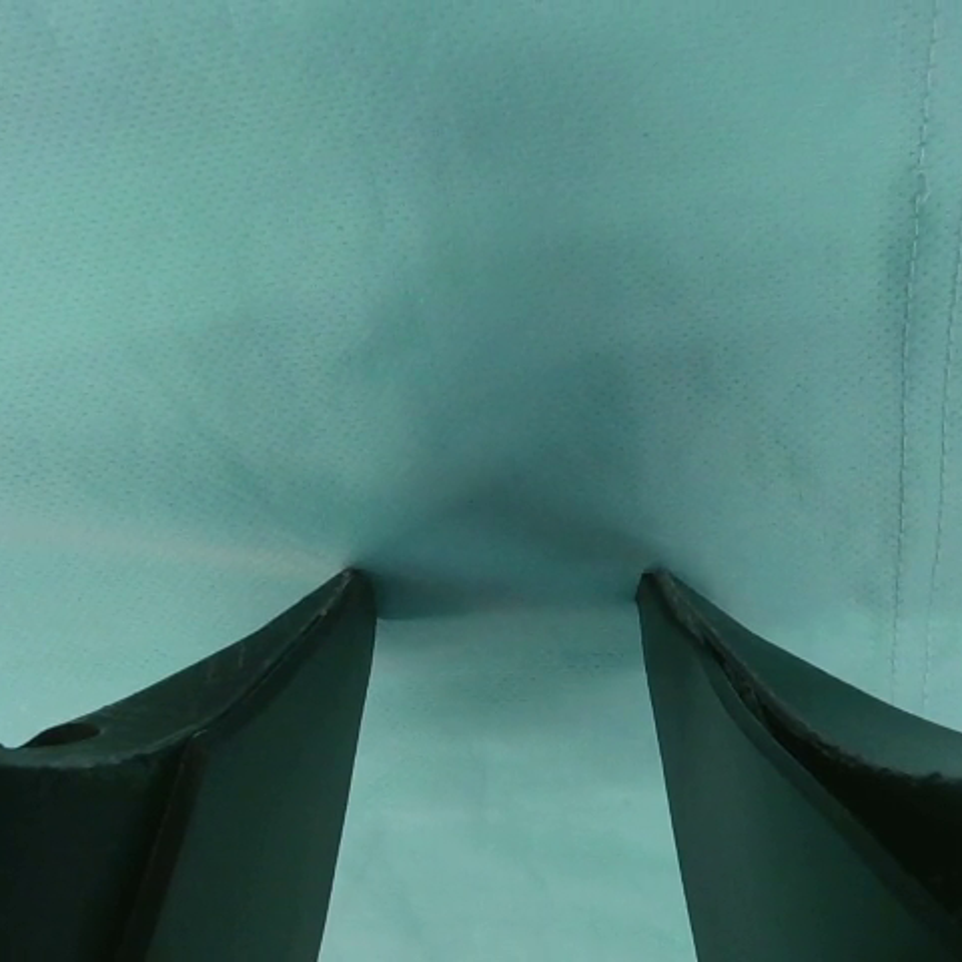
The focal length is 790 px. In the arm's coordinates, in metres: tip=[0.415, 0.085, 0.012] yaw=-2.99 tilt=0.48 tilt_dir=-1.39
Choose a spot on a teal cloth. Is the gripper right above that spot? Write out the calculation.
Teal cloth: at (498, 305)
Spot straight below the gripper: (503, 585)
Offset right in the image ≈ -0.001 m
Offset up in the image ≈ 0.053 m
Image right, in the arm's axes = (cos(yaw), sin(yaw)) = (cos(-2.99), sin(-2.99)) = (-0.989, -0.151)
Image up, in the arm's axes = (-sin(yaw), cos(yaw)) = (0.151, -0.989)
Move = offset right × image right + offset up × image up = -0.001 × (-0.989, -0.151) + 0.053 × (0.151, -0.989) = (0.009, -0.052) m
Target = tip + move = (0.415, 0.085) + (0.009, -0.052) = (0.424, 0.033) m
Distance to move = √(0.009² + (-0.052)²) = 0.053 m
Lined up (within 0.02 m)? 0.053 ≥ 0.02, so no
